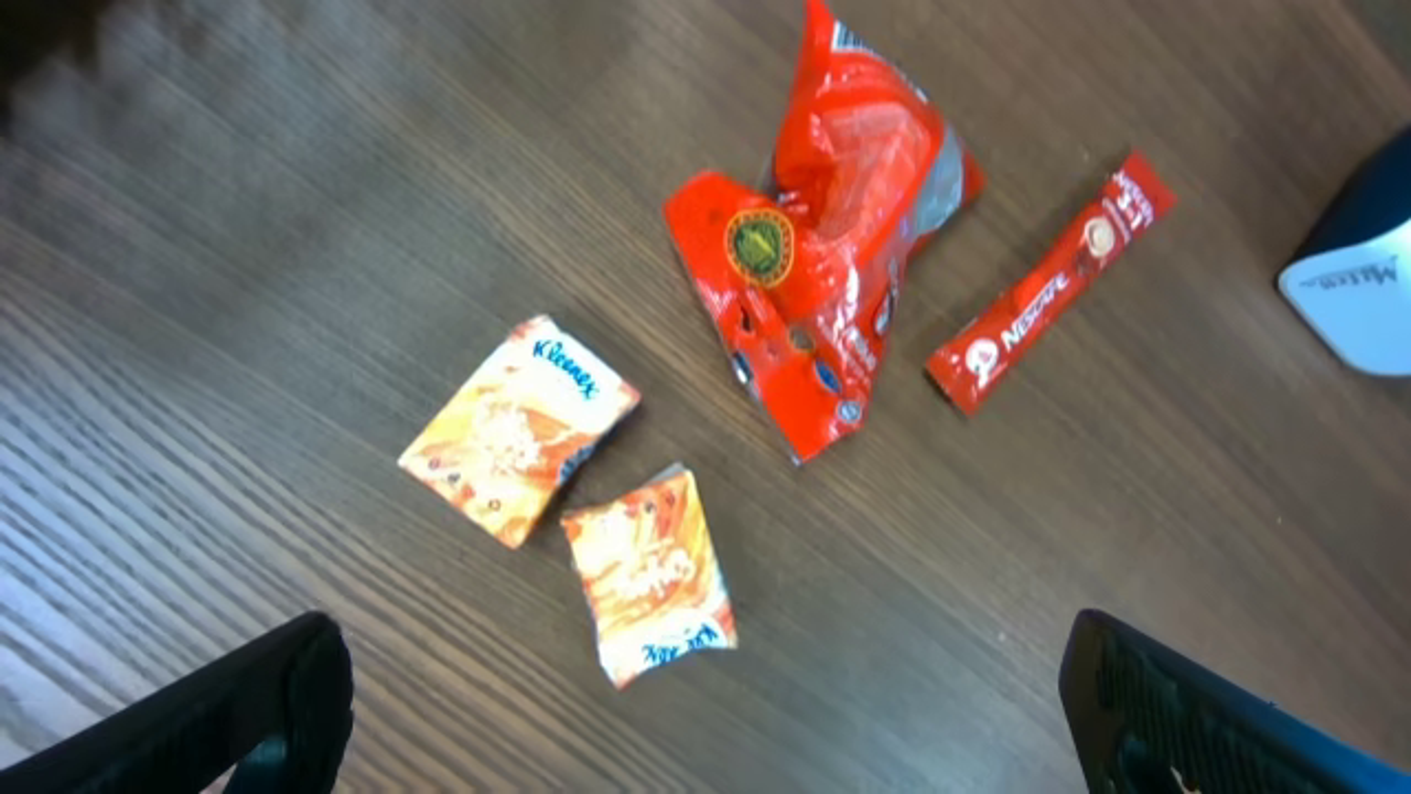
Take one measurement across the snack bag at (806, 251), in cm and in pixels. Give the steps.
True size ≈ 11.8 cm
Edge pixels: (732, 358), (919, 90)
Apparent size = √((919 − 732)² + (358 − 90)²) = 327 px
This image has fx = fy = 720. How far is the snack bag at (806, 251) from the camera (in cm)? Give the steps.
Distance = focal length × true size / apparent size = 720 × 11.8 / 327 = 26.0 cm
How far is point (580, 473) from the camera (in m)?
0.286
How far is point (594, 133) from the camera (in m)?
0.286
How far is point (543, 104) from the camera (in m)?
0.281
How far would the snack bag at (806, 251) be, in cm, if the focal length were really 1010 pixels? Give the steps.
Distance = focal length × true size / apparent size = 1010 × 11.8 / 327 = 36.4 cm
